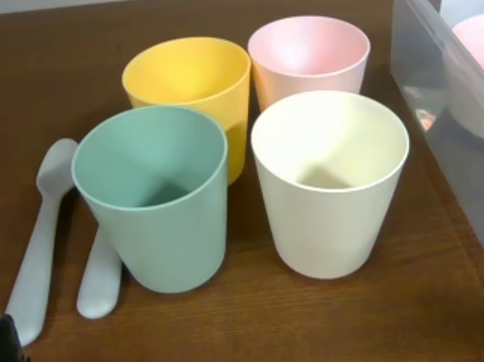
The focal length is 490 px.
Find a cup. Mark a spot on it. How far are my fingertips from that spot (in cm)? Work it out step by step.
Where the fingertips would meet: at (256, 339), depth ≈ 9.5 cm
Cup: at (328, 140), depth ≈ 27.8 cm
Forward = object depth - fingertip depth = 27.8 - 9.5 = 18.3 cm
Right of the fingertips ≈ 3.9 cm
Down from the fingertips ≈ -4.9 cm
Straight-line distance = √(forward² + right² + down²) = √(18.3² + 3.9² + (-4.9)²) = 19.3 cm
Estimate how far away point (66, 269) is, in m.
0.291
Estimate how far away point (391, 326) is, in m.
0.252
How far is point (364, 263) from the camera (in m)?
0.282
